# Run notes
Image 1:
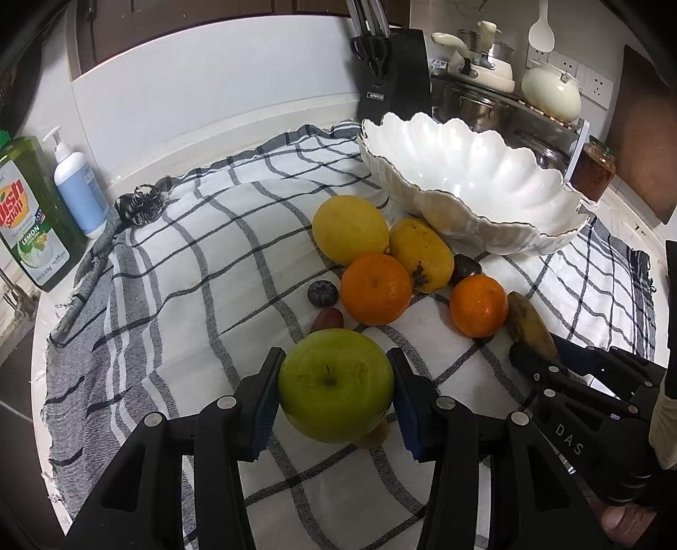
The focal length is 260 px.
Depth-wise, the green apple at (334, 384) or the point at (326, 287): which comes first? It's the green apple at (334, 384).
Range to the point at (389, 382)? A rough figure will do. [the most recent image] It's about 9 centimetres away.
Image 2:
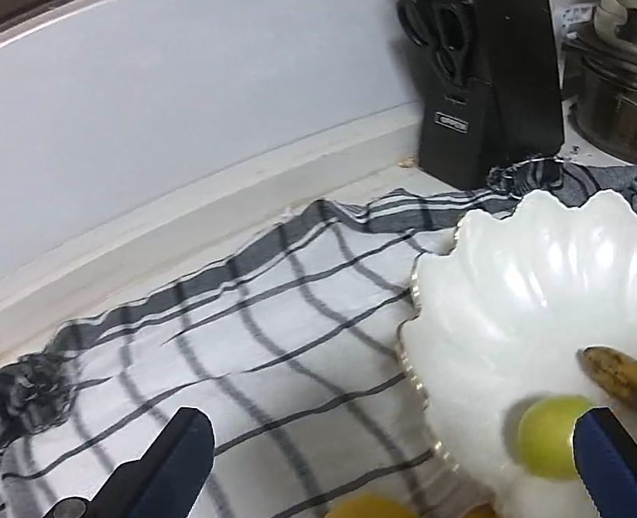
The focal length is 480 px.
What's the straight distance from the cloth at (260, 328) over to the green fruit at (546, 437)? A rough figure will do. Looks like 22 centimetres.
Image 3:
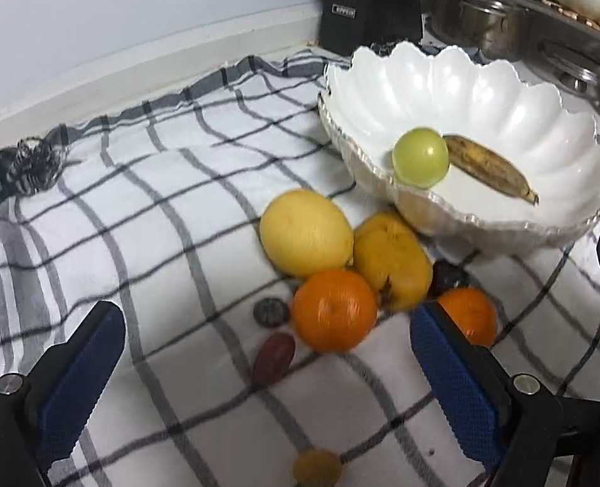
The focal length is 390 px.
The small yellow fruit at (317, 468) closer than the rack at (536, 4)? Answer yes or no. Yes.
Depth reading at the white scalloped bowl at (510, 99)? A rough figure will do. Roughly 37 centimetres from the viewpoint.
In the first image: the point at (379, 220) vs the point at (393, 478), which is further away The point at (379, 220), it's more distant.
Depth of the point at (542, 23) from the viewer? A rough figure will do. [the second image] 39 centimetres from the camera.
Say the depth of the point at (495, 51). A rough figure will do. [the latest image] It's 54 centimetres away.
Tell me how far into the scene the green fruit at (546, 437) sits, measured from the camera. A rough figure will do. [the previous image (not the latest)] Somewhere near 21 centimetres.
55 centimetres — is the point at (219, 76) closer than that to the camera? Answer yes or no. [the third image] Yes.
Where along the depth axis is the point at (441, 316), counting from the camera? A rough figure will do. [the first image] Its depth is about 18 centimetres.
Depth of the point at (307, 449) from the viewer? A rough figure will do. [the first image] The camera is 13 centimetres from the point at (307, 449).
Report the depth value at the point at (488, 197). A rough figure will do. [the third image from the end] Its depth is about 29 centimetres.
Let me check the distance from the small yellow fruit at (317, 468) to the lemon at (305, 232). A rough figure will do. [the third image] About 13 centimetres.
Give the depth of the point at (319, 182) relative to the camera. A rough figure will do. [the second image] Estimated at 49 centimetres.
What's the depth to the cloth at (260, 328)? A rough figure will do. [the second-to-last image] I'd estimate 36 centimetres.
